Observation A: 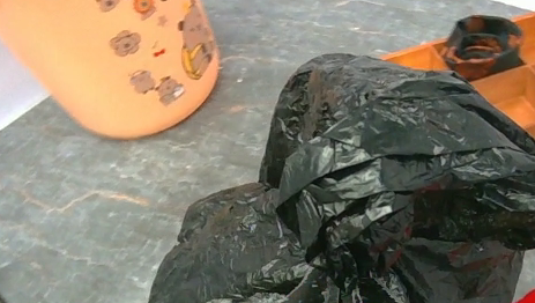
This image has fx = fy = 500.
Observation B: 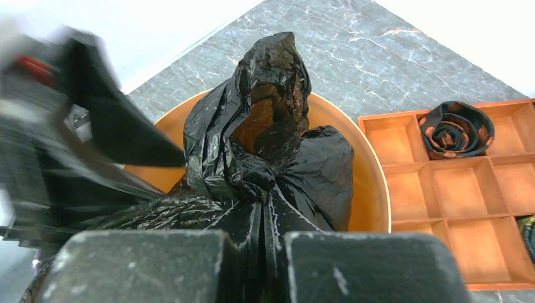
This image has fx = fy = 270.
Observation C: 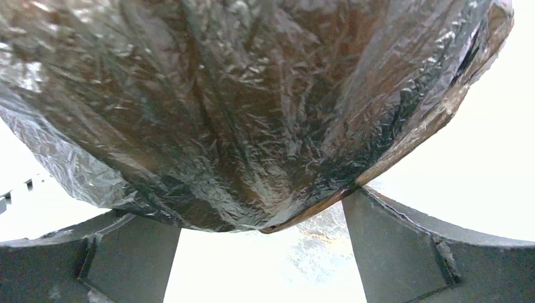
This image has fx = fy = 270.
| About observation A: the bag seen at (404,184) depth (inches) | 4.4 |
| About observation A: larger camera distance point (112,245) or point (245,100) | point (245,100) |
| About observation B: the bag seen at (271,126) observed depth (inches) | 5.2 |
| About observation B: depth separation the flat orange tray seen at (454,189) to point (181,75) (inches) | 7.4 |
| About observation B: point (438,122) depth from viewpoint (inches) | 16.1 |
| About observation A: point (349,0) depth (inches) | 30.8 |
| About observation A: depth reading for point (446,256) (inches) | 5.1 |
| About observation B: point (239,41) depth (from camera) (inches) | 24.5 |
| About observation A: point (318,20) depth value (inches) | 30.2 |
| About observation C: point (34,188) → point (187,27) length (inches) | 15.5 |
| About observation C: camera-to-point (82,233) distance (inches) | 3.0 |
